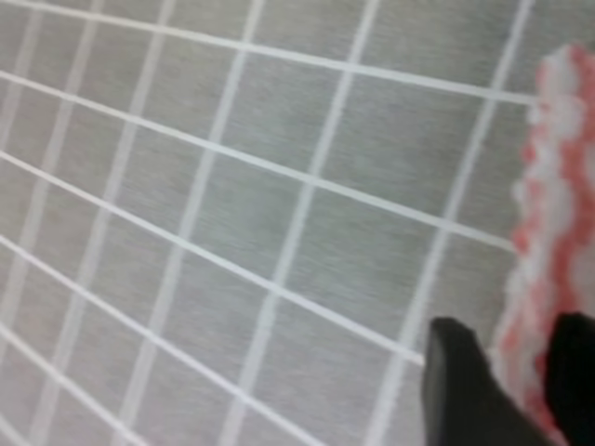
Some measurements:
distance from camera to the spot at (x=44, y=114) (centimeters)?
It's about 30.6 cm away.
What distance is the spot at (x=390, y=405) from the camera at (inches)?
7.2 in or so.
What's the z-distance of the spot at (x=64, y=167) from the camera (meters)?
It's roughly 0.291 m from the lens.
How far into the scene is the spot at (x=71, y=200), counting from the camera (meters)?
Roughly 0.284 m.
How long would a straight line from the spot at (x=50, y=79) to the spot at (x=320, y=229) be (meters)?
Roughly 0.191 m in a straight line.
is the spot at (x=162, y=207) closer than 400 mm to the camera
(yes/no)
Yes.
